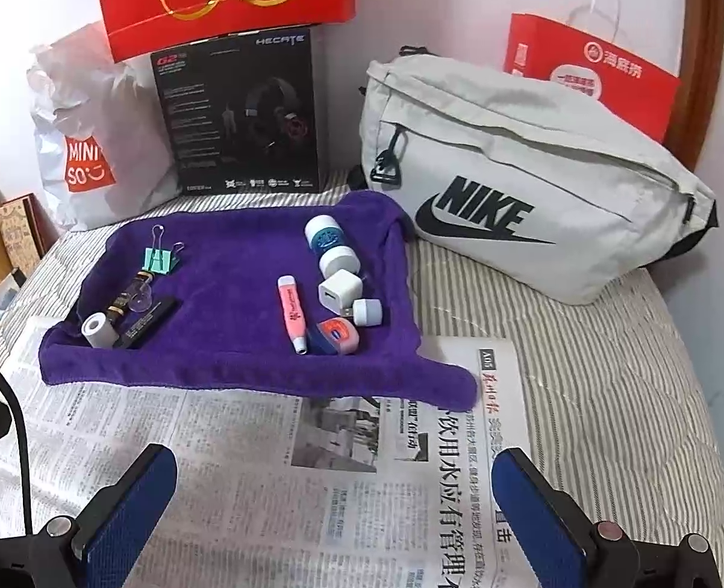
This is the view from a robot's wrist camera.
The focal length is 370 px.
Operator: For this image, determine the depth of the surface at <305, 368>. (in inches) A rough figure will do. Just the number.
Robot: 10
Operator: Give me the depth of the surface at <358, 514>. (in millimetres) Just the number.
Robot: 209
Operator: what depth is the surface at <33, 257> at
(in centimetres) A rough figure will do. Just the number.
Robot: 64
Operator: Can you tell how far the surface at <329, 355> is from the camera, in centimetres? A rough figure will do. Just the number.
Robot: 26
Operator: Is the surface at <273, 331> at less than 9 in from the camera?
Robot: Nope
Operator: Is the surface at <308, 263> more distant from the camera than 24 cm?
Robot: Yep
